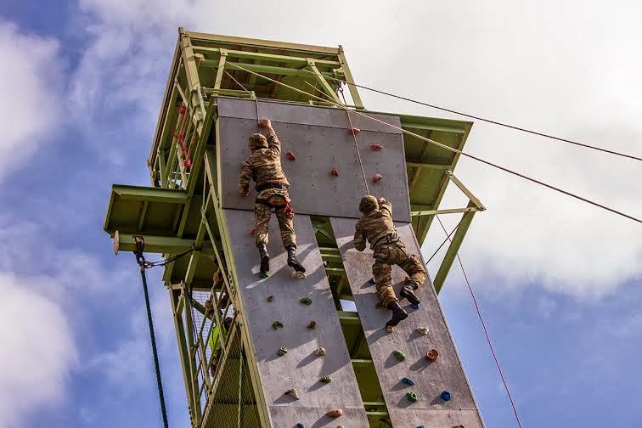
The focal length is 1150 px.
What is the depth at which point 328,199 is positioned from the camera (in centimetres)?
1972

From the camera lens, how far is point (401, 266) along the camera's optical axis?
18.7 meters

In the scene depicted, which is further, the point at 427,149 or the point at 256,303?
the point at 427,149

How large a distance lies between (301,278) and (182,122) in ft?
21.5

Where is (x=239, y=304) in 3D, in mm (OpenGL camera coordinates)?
(-1254, -1398, -17703)

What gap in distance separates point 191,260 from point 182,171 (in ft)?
6.75

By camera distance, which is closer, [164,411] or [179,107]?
[164,411]

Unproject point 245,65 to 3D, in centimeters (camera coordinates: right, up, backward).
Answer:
(-153, 302, -2334)

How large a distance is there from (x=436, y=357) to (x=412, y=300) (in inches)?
42.6

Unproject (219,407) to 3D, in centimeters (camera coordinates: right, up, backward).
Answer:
(-181, -345, -2045)

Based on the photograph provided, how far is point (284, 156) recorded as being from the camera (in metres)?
19.9

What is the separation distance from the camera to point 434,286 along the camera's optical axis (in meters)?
20.3

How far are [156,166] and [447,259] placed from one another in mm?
7891

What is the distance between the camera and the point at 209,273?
22969 mm

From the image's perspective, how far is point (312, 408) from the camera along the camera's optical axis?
54.1 feet

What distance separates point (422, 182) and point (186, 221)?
4.64m

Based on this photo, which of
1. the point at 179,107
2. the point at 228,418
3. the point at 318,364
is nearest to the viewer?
the point at 318,364

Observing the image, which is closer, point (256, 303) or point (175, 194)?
point (256, 303)

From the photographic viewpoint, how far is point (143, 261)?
67.2 feet

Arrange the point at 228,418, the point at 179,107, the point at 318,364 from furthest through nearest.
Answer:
1. the point at 179,107
2. the point at 228,418
3. the point at 318,364

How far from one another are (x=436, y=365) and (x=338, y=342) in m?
1.58

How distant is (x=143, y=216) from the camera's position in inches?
832

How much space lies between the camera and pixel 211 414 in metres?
20.8
